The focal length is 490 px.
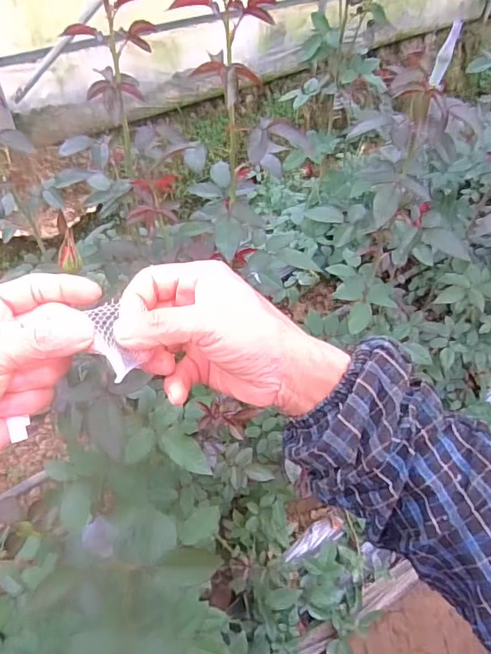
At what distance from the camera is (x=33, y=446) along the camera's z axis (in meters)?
1.058

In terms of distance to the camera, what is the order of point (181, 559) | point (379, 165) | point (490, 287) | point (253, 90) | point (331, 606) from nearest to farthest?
point (181, 559) → point (379, 165) → point (490, 287) → point (331, 606) → point (253, 90)

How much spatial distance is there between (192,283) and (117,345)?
5.6 cm

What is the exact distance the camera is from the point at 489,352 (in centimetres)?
99.1

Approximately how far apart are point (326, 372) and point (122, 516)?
437 mm

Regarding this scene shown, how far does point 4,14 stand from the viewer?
4.862ft

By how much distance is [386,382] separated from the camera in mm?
261

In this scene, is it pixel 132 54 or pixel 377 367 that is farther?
pixel 132 54

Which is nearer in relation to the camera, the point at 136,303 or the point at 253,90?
the point at 136,303

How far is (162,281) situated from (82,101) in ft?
5.726

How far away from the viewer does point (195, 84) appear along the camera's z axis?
1931 mm

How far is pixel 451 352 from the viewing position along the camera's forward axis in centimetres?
92.1

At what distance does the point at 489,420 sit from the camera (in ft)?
3.932

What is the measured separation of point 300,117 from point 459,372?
1575mm

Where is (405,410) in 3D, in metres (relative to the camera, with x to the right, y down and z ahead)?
(0.088, 0.045, 0.268)

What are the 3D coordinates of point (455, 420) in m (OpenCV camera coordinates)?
(0.121, 0.054, 0.284)

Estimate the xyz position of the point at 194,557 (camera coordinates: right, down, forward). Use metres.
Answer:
(-0.041, 0.186, 0.396)

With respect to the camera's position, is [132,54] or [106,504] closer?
[106,504]

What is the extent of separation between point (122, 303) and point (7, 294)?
6.4 cm

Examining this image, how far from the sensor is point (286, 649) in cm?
92.9

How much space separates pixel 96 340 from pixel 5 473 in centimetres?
92.9

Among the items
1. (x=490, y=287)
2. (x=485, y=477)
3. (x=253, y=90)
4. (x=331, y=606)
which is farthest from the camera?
(x=253, y=90)

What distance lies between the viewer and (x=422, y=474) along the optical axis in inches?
10.63
